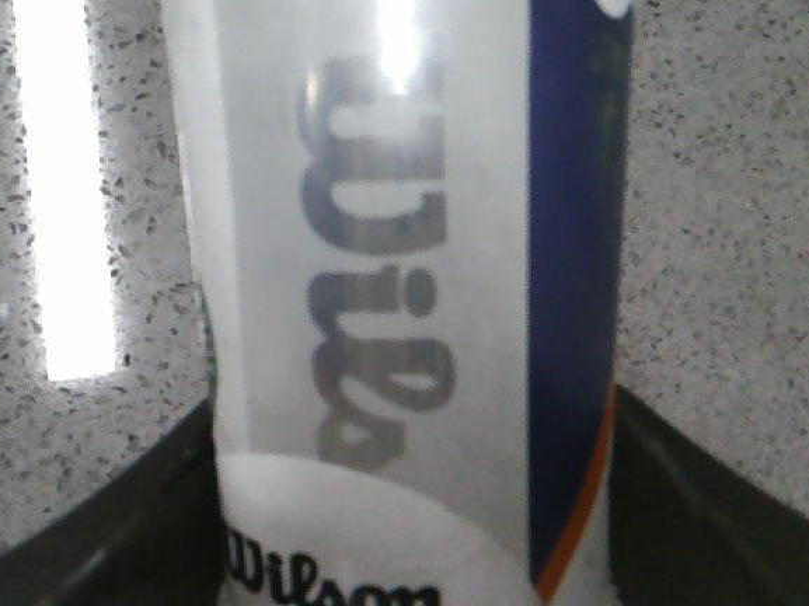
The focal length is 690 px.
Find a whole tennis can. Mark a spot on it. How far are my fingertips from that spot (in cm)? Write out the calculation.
Where the fingertips would meet: at (417, 442), depth ≈ 11.7 cm
Whole tennis can: at (398, 101), depth ≈ 6.8 cm
Ahead = object depth - fingertip depth = 6.8 - 11.7 = -4.9 cm
Right of the fingertips ≈ -0.3 cm
Down from the fingertips ≈ -4.7 cm
Distance = √(ahead² + right² + down²) = √((-4.9)² + (-0.3)² + (-4.7)²) = 6.8 cm
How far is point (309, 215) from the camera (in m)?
0.070
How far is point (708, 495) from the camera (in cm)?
7.9
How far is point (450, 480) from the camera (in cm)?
7.7
